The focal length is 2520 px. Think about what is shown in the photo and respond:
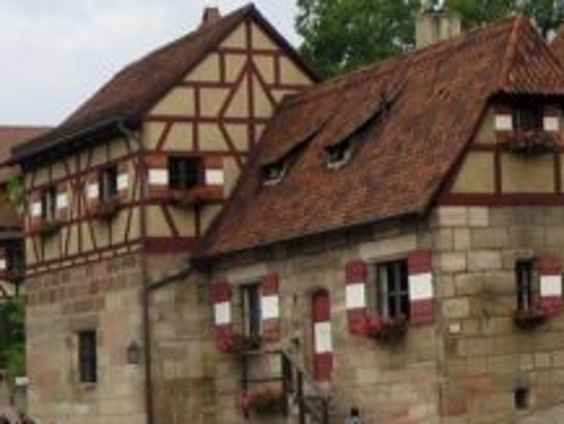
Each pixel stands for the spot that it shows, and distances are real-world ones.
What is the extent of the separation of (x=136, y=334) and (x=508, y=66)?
9379 millimetres

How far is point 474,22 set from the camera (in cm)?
5866

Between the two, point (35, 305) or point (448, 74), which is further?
point (35, 305)

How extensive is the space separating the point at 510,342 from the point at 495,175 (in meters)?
2.24

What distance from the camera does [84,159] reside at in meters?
43.7

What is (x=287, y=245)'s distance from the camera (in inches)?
1466

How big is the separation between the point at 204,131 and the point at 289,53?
230cm

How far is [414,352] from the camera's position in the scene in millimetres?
33137

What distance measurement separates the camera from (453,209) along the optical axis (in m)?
33.0

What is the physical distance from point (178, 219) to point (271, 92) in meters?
3.00

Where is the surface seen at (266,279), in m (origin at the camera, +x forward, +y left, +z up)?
(38.08, 0.24, -1.02)

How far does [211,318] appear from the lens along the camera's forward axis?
4076 cm

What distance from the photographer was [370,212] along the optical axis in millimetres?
34386

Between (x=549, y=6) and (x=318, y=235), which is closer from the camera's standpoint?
(x=318, y=235)

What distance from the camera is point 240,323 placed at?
3943cm

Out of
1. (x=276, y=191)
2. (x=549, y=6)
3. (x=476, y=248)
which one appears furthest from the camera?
(x=549, y=6)

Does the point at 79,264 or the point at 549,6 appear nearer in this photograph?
the point at 79,264

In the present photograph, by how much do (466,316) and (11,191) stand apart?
43.9 m

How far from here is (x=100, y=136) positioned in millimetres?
42463

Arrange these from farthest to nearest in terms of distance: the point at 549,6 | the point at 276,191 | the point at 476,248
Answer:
the point at 549,6 → the point at 276,191 → the point at 476,248

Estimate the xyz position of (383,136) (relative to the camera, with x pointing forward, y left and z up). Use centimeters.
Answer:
(3643, -146, 109)

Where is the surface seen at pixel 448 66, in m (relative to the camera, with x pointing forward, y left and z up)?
(36.28, -2.39, 2.10)

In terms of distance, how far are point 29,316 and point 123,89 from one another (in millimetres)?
4848
